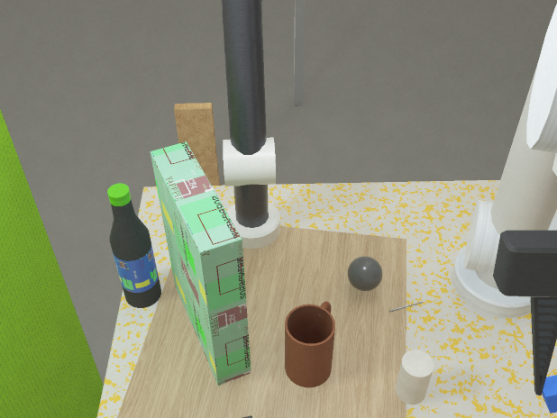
What distance separates the mug @ (305, 357) from the camera (cm)? Digits only. -> 85.8
What distance separates the ball @ (365, 273) from the camera (cm)? Digits only. -> 100.1
What distance separates the spot at (295, 332) from the camera (cm)? Digits only. -> 91.9
What distance separates the spot at (294, 368) from the camera (cm)? Digits only. -> 88.9
What distance separates the cylinder @ (414, 377) from the camera (cm)? Digits only. -> 84.5
What distance separates the spot at (546, 263) from the camera (cm)? Digits only. -> 48.1
what depth is the spot at (225, 273) at
(in cm) Digits only. -> 75.7
